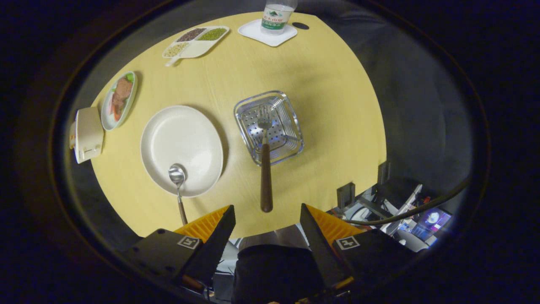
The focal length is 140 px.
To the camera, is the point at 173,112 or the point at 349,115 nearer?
the point at 173,112

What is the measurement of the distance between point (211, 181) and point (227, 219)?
0.157m

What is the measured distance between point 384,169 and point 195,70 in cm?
61.6

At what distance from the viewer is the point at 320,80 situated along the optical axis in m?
0.267

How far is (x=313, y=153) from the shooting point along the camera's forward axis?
299mm

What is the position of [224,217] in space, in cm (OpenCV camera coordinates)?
(-4.6, 6.5, 11.3)

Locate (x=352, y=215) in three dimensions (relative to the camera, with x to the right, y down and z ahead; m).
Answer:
(1.015, 0.848, 1.412)

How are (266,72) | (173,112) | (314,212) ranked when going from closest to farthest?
(314,212), (173,112), (266,72)

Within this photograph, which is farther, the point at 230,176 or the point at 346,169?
the point at 346,169

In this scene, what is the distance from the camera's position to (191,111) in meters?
0.216

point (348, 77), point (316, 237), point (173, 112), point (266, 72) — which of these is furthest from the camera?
point (348, 77)

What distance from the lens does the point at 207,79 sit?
0.230m

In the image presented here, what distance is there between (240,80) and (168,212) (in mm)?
429

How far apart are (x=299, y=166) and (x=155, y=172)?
1.114 ft

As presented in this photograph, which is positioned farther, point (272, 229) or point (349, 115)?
point (272, 229)

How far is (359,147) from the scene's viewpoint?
31.9cm

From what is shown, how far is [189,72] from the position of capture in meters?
0.214

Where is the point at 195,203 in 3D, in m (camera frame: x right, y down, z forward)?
(-0.190, 0.129, 0.283)

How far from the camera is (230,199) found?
0.953ft

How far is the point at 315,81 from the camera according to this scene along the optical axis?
0.874 ft

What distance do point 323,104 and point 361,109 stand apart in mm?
125

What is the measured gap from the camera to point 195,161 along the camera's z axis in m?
0.258

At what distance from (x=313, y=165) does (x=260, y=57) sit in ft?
1.040
